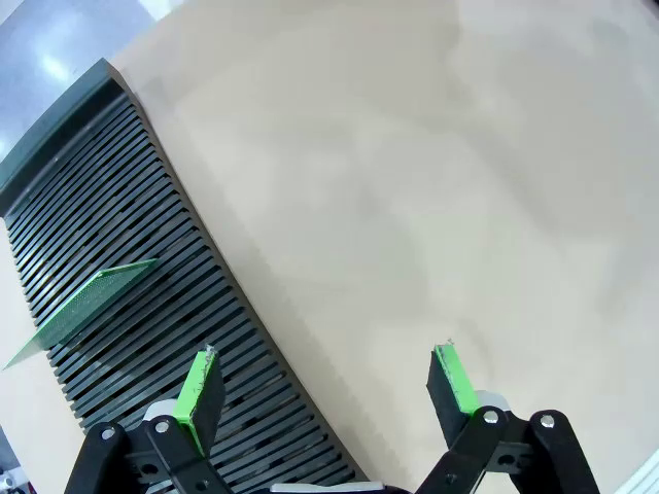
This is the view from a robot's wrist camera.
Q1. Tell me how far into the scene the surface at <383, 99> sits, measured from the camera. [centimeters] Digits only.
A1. 26.0

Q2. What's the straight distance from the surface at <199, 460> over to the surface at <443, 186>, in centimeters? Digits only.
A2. 22.4

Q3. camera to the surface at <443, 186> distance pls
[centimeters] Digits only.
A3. 24.7

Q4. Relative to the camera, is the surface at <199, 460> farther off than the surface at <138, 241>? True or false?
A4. false

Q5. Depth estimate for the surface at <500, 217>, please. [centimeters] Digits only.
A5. 24.0

